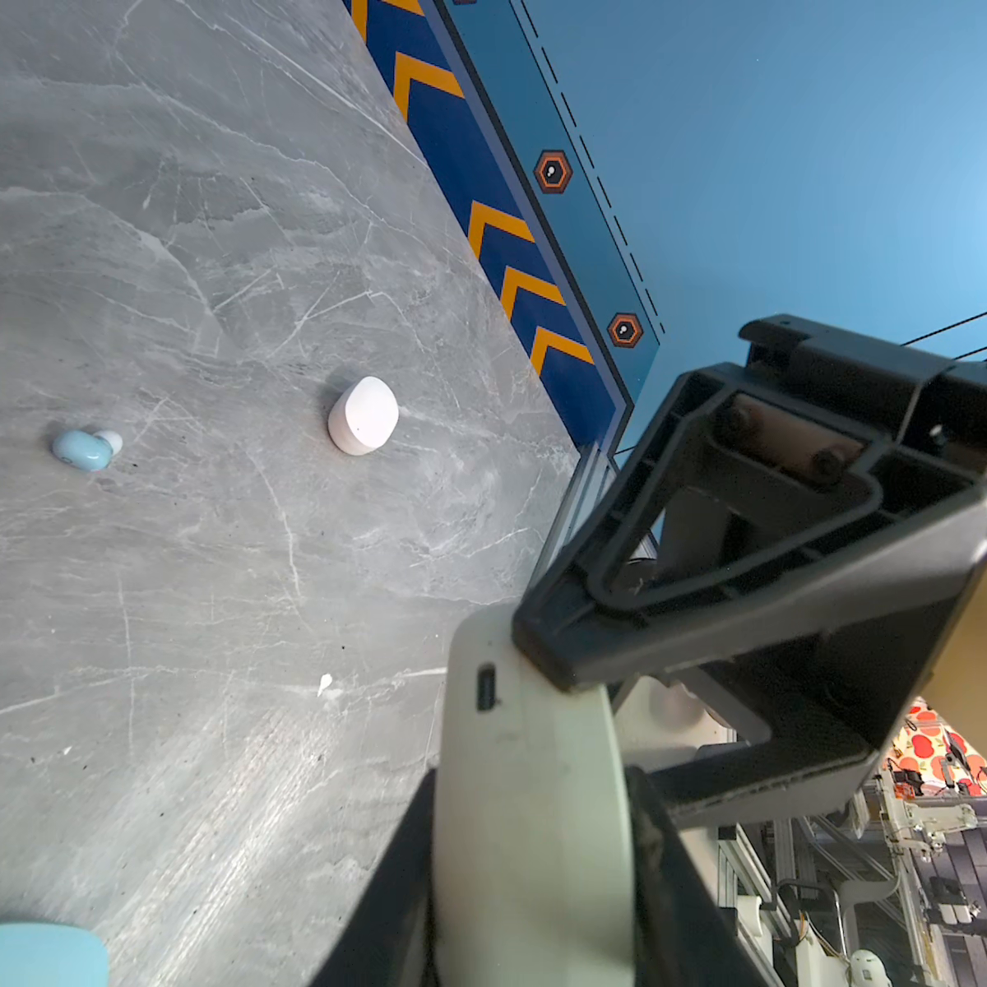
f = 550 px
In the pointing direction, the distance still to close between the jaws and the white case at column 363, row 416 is 31.3 centimetres.
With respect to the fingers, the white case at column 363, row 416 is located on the left.
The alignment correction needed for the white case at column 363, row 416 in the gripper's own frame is 11.7 centimetres to the left and 4.9 centimetres down.
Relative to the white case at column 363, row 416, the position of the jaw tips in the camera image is lower.
